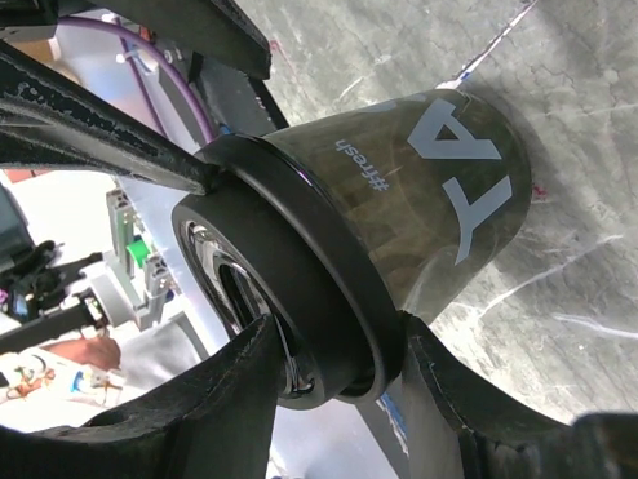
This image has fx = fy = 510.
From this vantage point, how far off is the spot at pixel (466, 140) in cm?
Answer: approximately 15.4 cm
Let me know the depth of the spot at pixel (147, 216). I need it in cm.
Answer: approximately 73.6 cm
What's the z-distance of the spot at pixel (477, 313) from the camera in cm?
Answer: approximately 23.5 cm
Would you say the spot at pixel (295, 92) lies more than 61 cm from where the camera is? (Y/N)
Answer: N
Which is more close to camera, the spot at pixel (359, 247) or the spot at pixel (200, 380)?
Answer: the spot at pixel (200, 380)
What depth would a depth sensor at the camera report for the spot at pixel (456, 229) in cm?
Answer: approximately 14.2 cm
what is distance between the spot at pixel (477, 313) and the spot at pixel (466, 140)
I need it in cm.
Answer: approximately 10.8 cm
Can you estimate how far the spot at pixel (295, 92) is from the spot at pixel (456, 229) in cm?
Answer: approximately 17.6 cm
